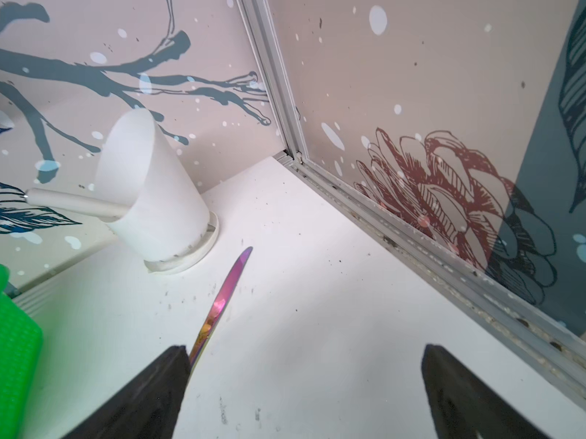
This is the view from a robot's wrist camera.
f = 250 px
> Work out how far the point at column 574, row 330 is from the camera's viewpoint.
8.4 inches.
> Depth to the point at column 363, row 198, please.
It's about 16.6 inches away.
> Estimate the distance from the camera to the point at column 466, row 77.
7.7 inches from the camera.
> how far away is the point at column 325, row 151 from the camera in this shot
I'd estimate 18.9 inches.
> Tell me: the point at column 352, row 137 or the point at column 160, row 106, which is nearer the camera?
That would be the point at column 352, row 137.
> From where this photo was taken, how far away is the point at column 42, row 285?
17.0 inches, roughly.
> Taking depth into account, what's the distance between the point at column 466, row 77 and the point at column 160, row 106?
I'd say 19.0 inches.
> How far is the point at column 42, row 285 away from the point at column 363, row 198?
That's roughly 22.1 inches.
